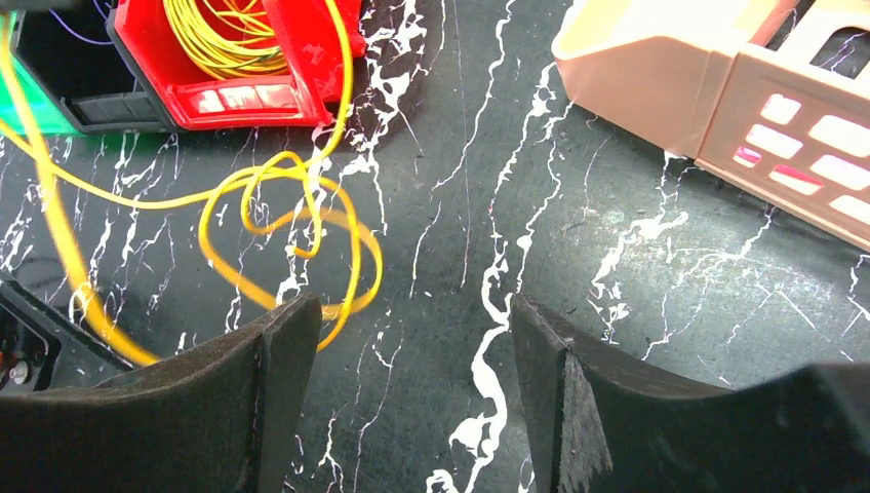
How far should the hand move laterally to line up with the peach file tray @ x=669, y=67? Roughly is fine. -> 8 centimeters to the right.
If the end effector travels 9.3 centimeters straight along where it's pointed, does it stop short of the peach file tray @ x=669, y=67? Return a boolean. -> False
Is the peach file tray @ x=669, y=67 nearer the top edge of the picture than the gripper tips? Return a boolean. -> True.
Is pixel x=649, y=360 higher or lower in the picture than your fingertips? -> Lower.
